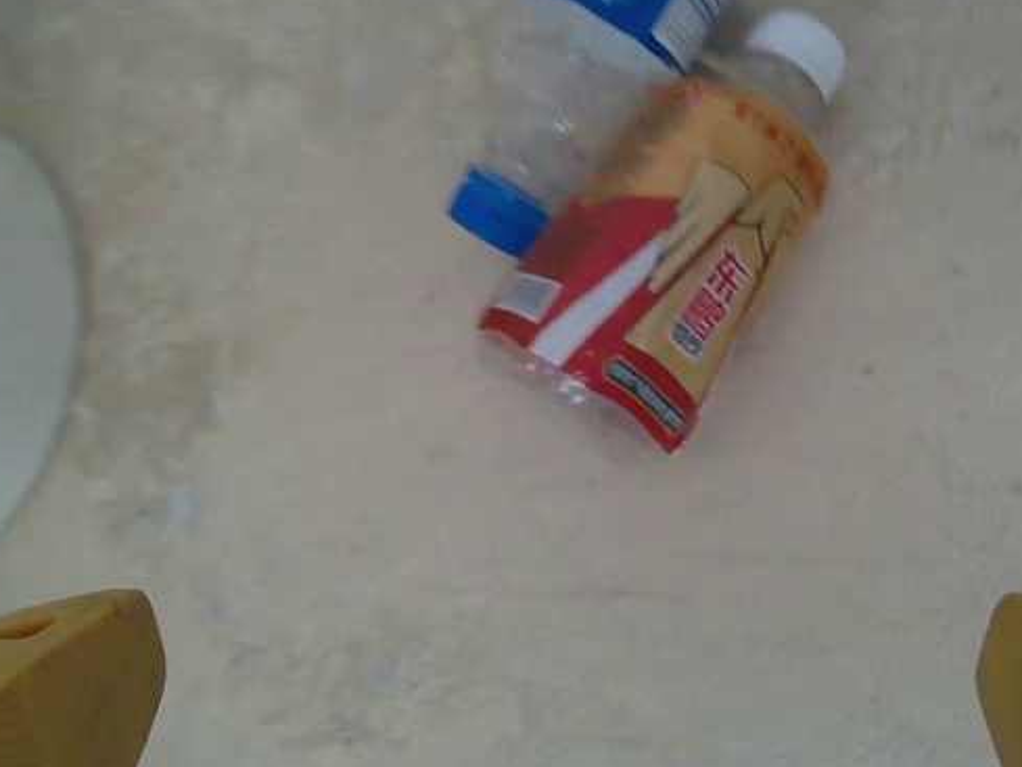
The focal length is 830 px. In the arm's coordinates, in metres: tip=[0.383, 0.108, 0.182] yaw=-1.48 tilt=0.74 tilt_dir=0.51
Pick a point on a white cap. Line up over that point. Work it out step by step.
White cap: at (801, 49)
Where the gripper would land: (764, 551)
Gap right in the image ≈ 0.021 m
Gap up in the image ≈ 0.139 m
Image right, in the arm's axes = (cos(yaw), sin(yaw)) = (cos(-1.48), sin(-1.48)) = (0.091, -0.996)
Image up, in the arm's axes = (-sin(yaw), cos(yaw)) = (0.996, 0.091)
Move = gap right × image right + gap up × image up = 0.021 × (0.091, -0.996) + 0.139 × (0.996, 0.091) = (0.140, -0.008) m
New position = tip + move = (0.383, 0.108) + (0.140, -0.008) = (0.523, 0.100) m
Distance to move = √(0.140² + (-0.008)²) = 0.140 m
Already lined up (within 0.02 m)? 0.140 ≥ 0.02, so no
